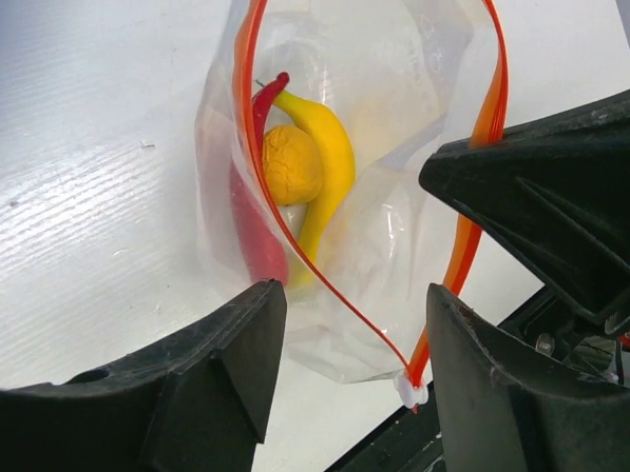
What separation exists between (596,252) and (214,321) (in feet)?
0.38

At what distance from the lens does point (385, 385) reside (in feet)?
1.37

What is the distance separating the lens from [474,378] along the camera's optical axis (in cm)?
7.6

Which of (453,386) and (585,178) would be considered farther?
(585,178)

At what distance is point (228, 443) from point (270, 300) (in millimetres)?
43

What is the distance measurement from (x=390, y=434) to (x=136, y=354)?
1.252 ft

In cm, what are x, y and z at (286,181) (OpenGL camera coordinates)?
(-2.0, 4.0, -34.1)

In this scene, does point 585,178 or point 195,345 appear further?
point 585,178

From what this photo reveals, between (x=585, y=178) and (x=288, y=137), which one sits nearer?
(x=585, y=178)

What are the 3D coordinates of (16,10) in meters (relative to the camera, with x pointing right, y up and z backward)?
(-0.189, 0.144, -0.315)

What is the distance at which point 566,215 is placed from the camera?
0.448 feet

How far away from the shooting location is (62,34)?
0.32 m

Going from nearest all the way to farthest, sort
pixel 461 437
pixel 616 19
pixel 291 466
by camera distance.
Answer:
pixel 461 437, pixel 291 466, pixel 616 19

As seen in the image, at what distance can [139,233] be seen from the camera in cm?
34.1

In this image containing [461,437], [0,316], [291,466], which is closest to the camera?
[461,437]

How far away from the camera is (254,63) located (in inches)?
14.46

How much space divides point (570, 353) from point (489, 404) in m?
0.52

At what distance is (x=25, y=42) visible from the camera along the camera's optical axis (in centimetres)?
31.7

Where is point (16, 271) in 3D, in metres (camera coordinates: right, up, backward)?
(-0.190, -0.023, -0.315)

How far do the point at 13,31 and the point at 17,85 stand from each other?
0.04m

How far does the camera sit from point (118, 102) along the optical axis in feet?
1.10

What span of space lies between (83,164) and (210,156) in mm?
84

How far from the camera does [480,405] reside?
2.76 inches
